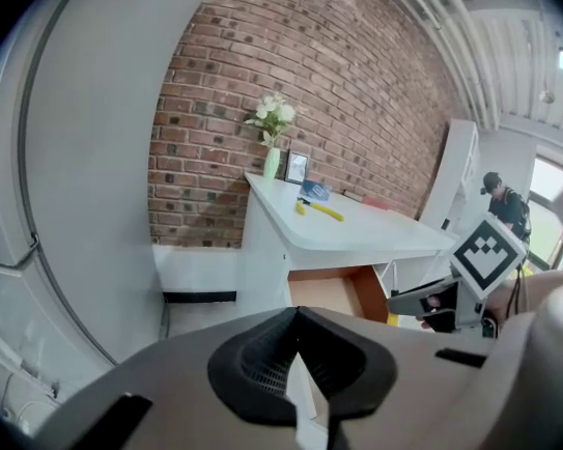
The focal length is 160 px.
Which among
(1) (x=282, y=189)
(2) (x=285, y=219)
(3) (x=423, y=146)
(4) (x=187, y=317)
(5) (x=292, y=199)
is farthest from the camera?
(3) (x=423, y=146)

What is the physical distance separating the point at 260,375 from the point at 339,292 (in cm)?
42.2

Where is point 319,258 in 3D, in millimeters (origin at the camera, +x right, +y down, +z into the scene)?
(65, 58, 257)

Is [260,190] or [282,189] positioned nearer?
[260,190]

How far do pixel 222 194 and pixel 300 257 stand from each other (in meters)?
0.552

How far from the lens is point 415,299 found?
143 millimetres

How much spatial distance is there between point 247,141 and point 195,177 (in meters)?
0.260

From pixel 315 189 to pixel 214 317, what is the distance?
2.691 ft

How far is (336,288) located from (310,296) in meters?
0.097

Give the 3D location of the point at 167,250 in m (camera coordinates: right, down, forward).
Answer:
(-0.539, 0.111, 0.655)

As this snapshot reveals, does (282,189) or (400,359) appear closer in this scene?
(400,359)

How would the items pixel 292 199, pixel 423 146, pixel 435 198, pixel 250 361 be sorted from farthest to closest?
1. pixel 435 198
2. pixel 423 146
3. pixel 292 199
4. pixel 250 361

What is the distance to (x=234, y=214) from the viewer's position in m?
0.731

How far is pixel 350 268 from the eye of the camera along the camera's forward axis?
43.5 cm

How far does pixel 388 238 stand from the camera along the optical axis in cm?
24.4

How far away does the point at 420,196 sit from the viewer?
1.293m

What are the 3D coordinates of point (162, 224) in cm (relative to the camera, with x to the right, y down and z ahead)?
(-53.4, -0.9, 62.2)

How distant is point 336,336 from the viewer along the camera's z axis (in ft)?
0.211

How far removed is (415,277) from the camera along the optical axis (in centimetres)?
64.0

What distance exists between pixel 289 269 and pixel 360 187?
0.910 metres

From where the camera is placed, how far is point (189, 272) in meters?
0.722

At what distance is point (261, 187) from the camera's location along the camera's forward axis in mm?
393

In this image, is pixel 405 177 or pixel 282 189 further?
pixel 405 177
